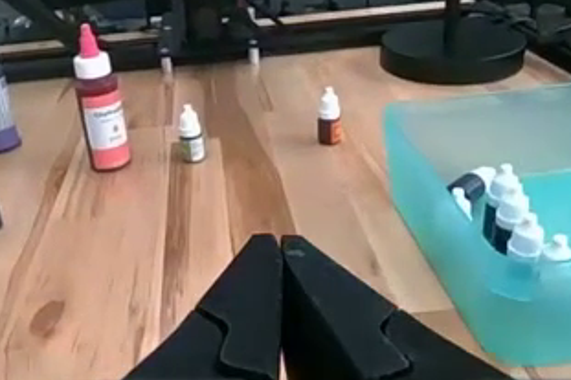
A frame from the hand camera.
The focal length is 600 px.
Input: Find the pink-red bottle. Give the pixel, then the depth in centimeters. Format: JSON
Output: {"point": [103, 100], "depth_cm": 48.0}
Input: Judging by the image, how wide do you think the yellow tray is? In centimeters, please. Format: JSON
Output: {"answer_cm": null}
